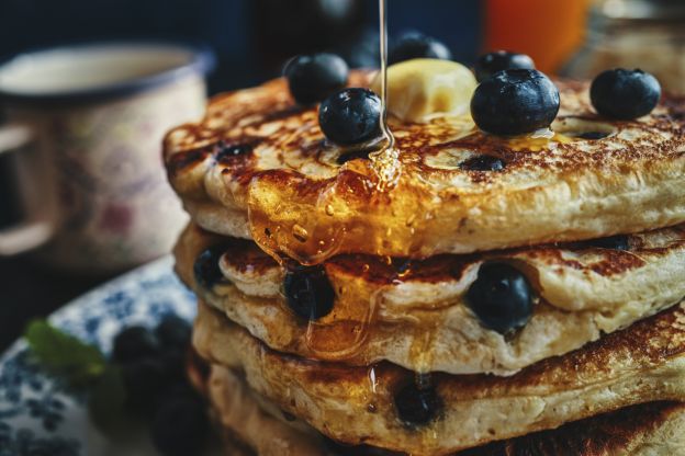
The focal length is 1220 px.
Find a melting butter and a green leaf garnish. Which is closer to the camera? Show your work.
Melting butter: at (427, 89), depth ≈ 23.9 cm
Green leaf garnish: at (65, 353), depth ≈ 29.5 cm
Depths: 23.9 < 29.5
Closer to the camera: melting butter
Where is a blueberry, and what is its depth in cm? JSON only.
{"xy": [515, 102], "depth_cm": 21.9}
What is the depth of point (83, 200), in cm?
35.1
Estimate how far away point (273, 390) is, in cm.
23.1
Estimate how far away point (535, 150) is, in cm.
22.2
